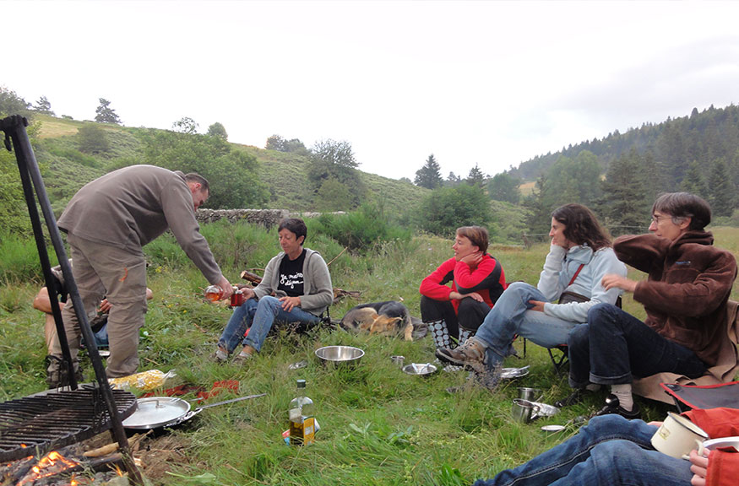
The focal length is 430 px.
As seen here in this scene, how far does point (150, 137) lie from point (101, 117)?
154ft

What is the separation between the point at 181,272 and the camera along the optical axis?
7.45 m

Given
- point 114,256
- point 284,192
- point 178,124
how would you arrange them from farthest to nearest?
1. point 284,192
2. point 178,124
3. point 114,256

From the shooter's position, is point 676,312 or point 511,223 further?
point 511,223

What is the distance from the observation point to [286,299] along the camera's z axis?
4020mm

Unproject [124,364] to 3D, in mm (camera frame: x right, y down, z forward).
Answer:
(-1951, 972, 3404)

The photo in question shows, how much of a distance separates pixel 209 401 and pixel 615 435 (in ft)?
8.04

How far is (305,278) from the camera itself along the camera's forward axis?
4.30 m

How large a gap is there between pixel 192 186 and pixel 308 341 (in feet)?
5.82

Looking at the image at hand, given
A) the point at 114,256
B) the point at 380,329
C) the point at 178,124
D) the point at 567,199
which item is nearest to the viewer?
the point at 114,256

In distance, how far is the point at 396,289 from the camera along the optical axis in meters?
7.67

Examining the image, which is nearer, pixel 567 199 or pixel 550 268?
pixel 550 268

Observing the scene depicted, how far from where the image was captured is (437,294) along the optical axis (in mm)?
4348

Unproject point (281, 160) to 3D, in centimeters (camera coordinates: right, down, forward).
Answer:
(-1129, -1059, 5494)

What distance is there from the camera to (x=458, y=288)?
4.23 meters

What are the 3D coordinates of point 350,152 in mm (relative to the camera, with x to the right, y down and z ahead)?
(-2061, -9634, 45344)

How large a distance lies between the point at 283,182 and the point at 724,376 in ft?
139

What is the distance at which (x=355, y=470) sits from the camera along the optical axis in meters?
2.05

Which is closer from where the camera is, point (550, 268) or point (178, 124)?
point (550, 268)

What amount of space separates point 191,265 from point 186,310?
259cm

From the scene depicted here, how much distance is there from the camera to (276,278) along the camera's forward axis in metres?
4.41

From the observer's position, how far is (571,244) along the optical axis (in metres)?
3.58

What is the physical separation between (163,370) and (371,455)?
243 centimetres
